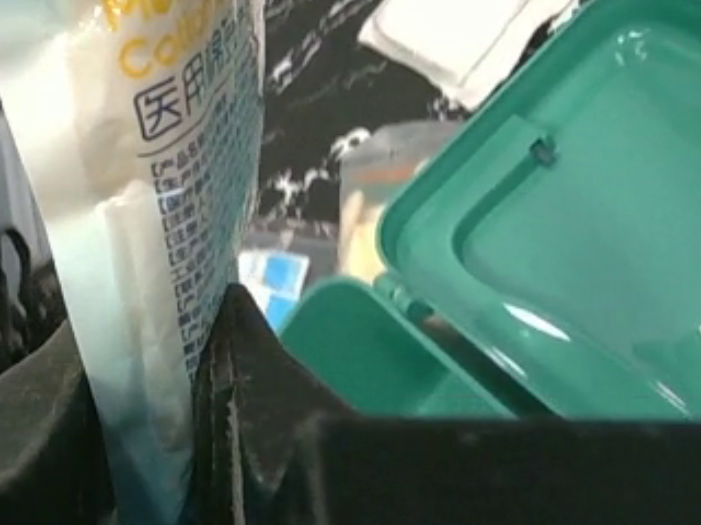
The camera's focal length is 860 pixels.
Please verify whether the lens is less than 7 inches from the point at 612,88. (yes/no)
no
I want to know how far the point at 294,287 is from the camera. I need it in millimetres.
Its depth is about 508 millimetres.
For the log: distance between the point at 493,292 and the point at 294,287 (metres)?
Just about 0.197 metres.
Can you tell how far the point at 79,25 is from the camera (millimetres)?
The depth is 76 millimetres.
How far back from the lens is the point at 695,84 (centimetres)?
34.6 centimetres.
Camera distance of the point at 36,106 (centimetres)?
Roughly 7.8 centimetres from the viewpoint.
